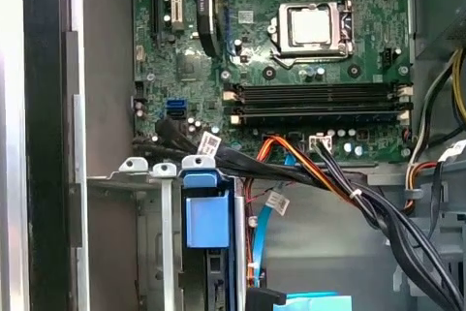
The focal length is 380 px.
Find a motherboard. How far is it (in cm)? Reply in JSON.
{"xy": [251, 54], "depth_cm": 33.9}
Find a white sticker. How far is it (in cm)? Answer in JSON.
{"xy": [276, 202], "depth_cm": 30.6}
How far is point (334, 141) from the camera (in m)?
0.336
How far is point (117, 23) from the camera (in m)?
0.307
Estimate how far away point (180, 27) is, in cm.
33.4
